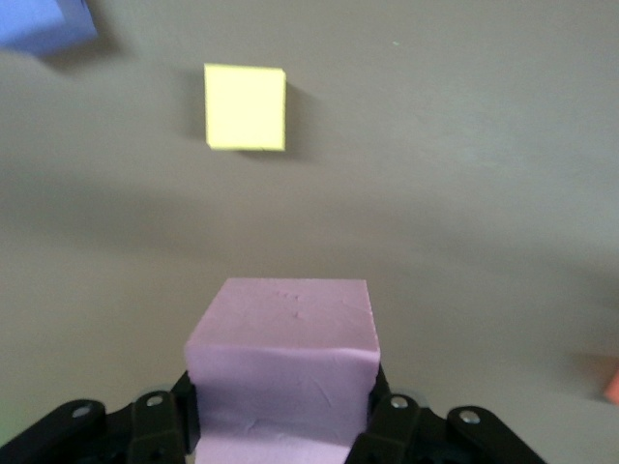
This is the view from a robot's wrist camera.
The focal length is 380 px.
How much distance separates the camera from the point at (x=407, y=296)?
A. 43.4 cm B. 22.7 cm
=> A
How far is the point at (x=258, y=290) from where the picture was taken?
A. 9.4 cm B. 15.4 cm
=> B
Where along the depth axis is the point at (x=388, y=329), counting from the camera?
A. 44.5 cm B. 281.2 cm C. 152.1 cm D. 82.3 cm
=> A
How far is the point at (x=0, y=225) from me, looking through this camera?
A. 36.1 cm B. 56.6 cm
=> A
